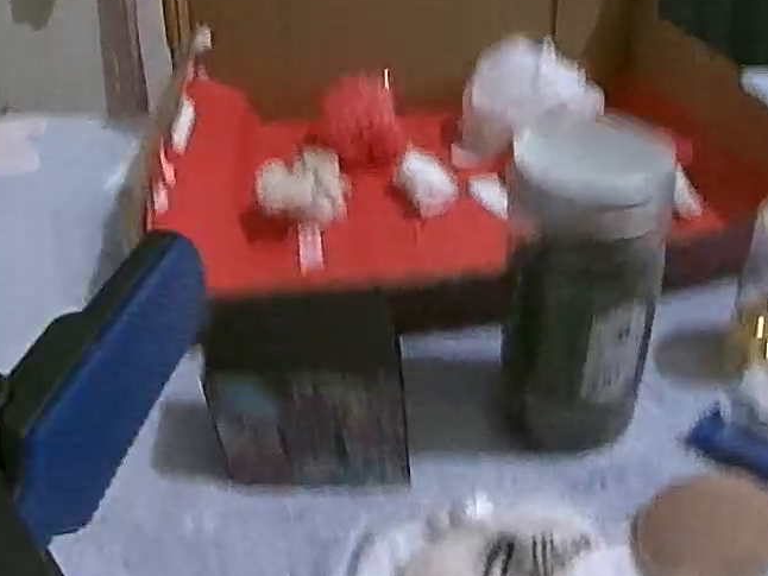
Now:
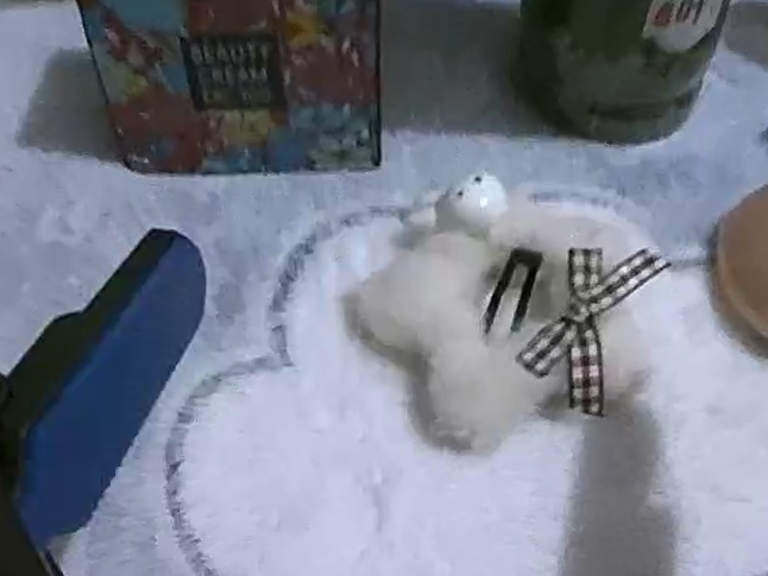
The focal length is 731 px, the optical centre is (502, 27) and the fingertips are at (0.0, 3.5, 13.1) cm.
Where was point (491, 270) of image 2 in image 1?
[484, 552]
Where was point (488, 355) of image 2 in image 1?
out of view
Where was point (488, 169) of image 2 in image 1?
[482, 485]
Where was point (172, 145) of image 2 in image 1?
[269, 474]
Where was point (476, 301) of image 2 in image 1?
[475, 569]
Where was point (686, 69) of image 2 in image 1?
[615, 411]
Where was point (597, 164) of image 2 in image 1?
[558, 474]
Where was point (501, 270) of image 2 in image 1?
[490, 551]
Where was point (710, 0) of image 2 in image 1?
[625, 371]
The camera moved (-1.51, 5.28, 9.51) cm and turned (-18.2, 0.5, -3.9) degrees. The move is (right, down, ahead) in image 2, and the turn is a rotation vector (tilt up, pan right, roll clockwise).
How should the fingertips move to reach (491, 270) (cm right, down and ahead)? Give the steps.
In image 1: (484, 552)
Lens distortion: too large to triangulate
Estimated depth ≈ 14.8 cm
Right of the camera ≈ -0.2 cm
Down from the camera ≈ 5.1 cm
From the fingertips = (right, down, depth) - fingertips = (-0.2, 5.1, 14.8) - (0.0, 3.5, 13.1) = (-0.2, 1.6, 1.7) cm
Would closing now pinch that exact spot? no
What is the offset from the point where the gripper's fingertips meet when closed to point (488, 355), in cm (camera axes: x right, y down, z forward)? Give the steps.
In image 1: out of view, so can't triangulate
Estimated depth ≈ 13.0 cm
Right of the camera ≈ -0.3 cm
Down from the camera ≈ 6.3 cm
From the fingertips = (right, down, depth) - fingertips = (-0.3, 6.3, 13.0) - (0.0, 3.5, 13.1) = (-0.3, 2.8, -0.1) cm
Would closing now pinch that exact spot? no
